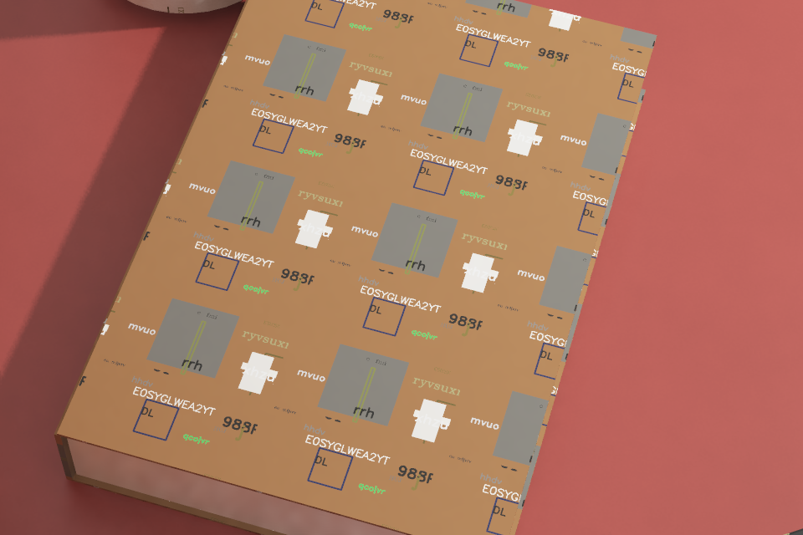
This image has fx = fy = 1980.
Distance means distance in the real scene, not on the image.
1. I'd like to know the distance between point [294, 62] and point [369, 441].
~137 mm
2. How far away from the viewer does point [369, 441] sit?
~560 mm
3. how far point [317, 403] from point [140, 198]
~112 mm
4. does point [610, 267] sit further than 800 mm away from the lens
Nope
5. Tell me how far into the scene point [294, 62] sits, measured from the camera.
~631 mm
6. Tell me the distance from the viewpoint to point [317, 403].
~566 mm
